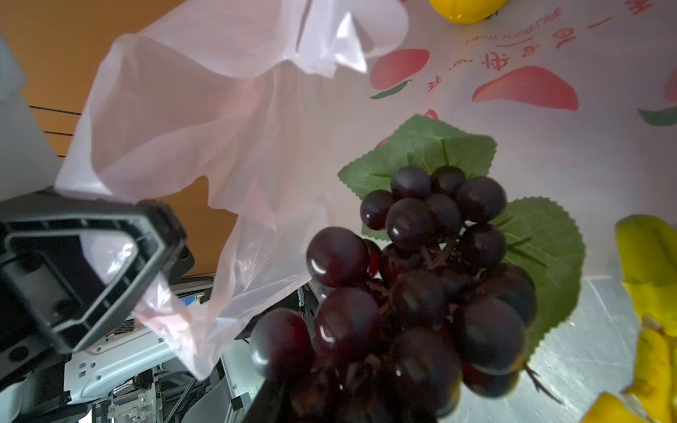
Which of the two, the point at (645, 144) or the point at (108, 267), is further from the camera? The point at (645, 144)
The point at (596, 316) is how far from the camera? 17.9 cm
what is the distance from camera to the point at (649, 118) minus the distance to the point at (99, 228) 6.4 cm
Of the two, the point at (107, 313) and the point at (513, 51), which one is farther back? The point at (513, 51)
